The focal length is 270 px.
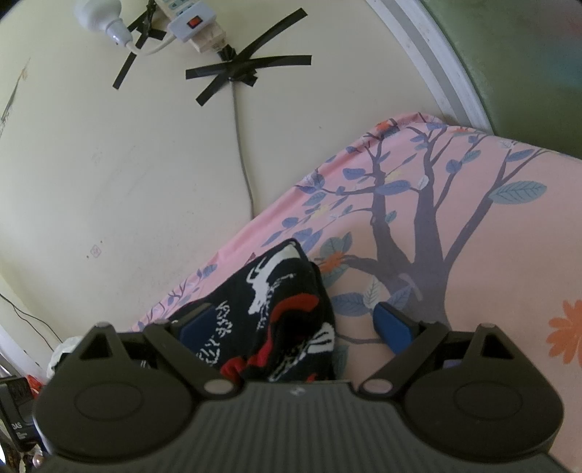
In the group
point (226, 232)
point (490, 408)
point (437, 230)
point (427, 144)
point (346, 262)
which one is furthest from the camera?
point (226, 232)

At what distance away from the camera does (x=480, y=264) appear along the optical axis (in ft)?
0.405

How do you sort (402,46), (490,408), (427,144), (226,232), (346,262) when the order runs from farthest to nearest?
(226,232), (402,46), (427,144), (346,262), (490,408)

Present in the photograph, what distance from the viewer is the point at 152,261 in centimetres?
50.8

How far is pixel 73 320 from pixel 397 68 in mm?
1034

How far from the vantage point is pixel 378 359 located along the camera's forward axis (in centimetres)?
12.1

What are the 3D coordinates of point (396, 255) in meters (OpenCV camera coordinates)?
(0.069, 0.013, 0.179)

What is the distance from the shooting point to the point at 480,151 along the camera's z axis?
193 millimetres

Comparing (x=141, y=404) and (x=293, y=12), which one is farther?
(x=293, y=12)

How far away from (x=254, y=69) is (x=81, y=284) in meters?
0.653

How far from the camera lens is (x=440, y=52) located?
271 mm

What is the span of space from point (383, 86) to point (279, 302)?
0.390m

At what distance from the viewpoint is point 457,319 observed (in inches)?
4.37

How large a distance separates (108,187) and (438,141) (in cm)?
56.0

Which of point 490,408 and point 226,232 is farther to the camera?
point 226,232

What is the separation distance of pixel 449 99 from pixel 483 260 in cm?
34.6

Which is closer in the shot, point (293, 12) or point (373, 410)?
point (373, 410)

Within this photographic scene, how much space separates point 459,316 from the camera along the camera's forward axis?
4.40 inches

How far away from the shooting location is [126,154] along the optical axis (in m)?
0.405

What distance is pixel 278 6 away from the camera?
0.307 meters

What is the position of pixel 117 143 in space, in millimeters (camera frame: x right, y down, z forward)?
(-331, -172, 394)

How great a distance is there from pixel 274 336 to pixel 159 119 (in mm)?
419

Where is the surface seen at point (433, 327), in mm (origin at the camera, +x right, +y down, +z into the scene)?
(46, 30, 79)
